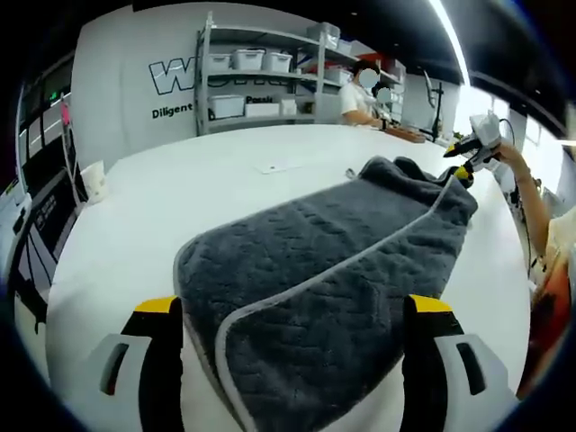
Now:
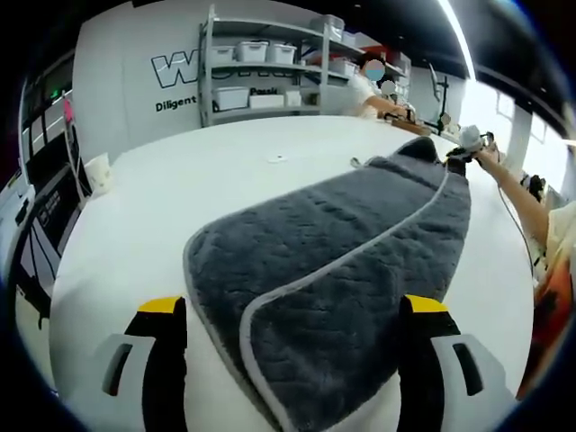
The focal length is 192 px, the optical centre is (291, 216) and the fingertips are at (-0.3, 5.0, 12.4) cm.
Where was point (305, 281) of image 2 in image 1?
[283, 296]
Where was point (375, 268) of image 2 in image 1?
[357, 285]
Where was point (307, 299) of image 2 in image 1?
[284, 314]
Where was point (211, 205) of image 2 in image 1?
[203, 216]
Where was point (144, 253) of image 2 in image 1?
[136, 261]
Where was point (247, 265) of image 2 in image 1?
[231, 276]
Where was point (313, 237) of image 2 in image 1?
[299, 250]
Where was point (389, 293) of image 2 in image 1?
[370, 311]
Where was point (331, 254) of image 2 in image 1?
[315, 268]
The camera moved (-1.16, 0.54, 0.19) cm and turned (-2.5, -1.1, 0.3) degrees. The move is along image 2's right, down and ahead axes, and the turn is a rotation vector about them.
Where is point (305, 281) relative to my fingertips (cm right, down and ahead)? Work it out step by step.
Same point in image 1: (283, 296)
Lens distortion: too large to triangulate
Estimated depth ~ 14.7 cm
Right of the camera ~ 1.1 cm
Down from the camera ~ 5.2 cm
From the fingertips = (right, down, depth) - fingertips = (1.1, 5.2, 14.7) - (-0.3, 5.0, 12.4) = (1.4, 0.2, 2.3) cm
Between the fingers? no
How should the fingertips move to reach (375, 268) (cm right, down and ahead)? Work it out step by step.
Same point in image 1: (357, 285)
Lens distortion: too large to triangulate
Estimated depth ~ 15.7 cm
Right of the camera ~ 7.6 cm
Down from the camera ~ 4.7 cm
From the fingertips = (right, down, depth) - fingertips = (7.6, 4.7, 15.7) - (-0.3, 5.0, 12.4) = (7.9, -0.3, 3.3) cm
Between the fingers? no
